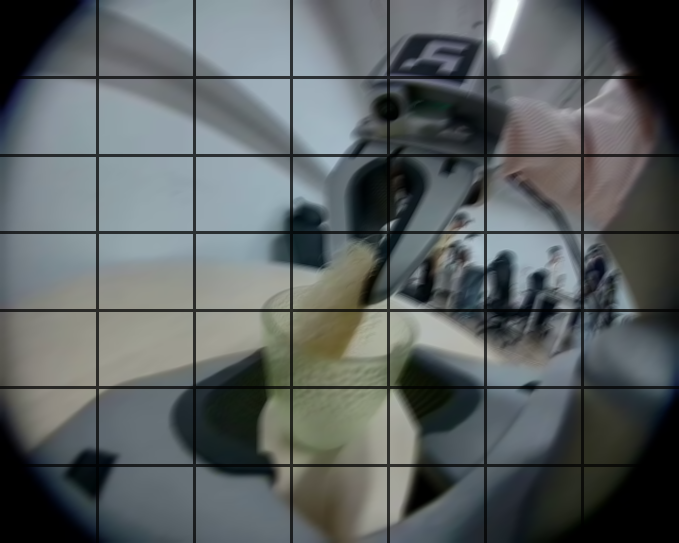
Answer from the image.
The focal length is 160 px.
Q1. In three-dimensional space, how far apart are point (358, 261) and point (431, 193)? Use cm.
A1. distance from point (358, 261) to point (431, 193) is roughly 5.6 centimetres

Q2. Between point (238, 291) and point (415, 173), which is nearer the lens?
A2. Of point (415, 173) and point (238, 291), nearest the camera position is point (415, 173).

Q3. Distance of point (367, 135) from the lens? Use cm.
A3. The scene depth at point (367, 135) is 9.7 centimetres.

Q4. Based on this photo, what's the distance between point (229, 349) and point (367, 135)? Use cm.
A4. The segment joining point (229, 349) and point (367, 135) has a length of 24.1 centimetres.

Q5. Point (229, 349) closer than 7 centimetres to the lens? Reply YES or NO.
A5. NO.

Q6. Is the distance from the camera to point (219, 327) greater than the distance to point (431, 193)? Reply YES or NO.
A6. YES.

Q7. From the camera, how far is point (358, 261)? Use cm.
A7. The range from the camera to point (358, 261) is 7.7 centimetres.

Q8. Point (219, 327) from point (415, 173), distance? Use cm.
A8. distance from point (219, 327) to point (415, 173) is roughly 26.2 centimetres

